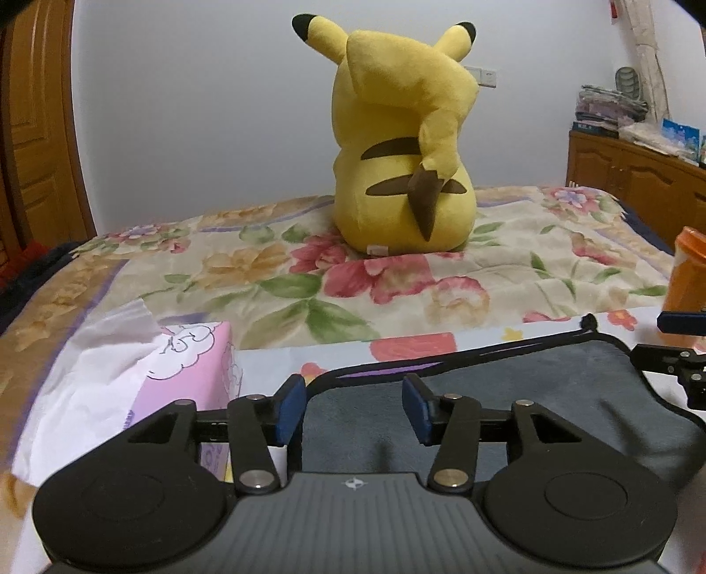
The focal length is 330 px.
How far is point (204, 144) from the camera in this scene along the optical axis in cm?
123.1

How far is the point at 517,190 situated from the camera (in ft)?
2.53

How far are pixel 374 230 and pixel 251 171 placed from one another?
112.3 cm

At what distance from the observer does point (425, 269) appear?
17.72 inches

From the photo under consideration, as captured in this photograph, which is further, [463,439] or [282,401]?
[282,401]

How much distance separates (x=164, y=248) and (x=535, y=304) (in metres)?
0.63

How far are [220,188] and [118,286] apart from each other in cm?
109.7

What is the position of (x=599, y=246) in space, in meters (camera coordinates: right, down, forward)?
(0.501, -0.123, 0.535)

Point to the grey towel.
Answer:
(508, 398)

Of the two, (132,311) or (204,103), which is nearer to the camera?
(132,311)

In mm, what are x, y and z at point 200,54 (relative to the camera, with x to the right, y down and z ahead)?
(-684, -1100, 990)

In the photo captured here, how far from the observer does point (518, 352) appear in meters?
0.26

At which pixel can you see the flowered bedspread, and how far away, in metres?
(309, 283), 0.431 metres

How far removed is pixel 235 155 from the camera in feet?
4.22

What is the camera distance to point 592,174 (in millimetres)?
1298

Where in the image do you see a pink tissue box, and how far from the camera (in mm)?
(194,367), 182 mm

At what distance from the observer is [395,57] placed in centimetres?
34.4

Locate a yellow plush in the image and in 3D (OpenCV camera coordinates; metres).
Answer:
(402, 146), at (0.065, -0.231, 0.432)

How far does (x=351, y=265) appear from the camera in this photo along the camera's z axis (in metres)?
0.45

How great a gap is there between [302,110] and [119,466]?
58.37 inches

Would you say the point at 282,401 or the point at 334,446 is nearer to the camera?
the point at 282,401
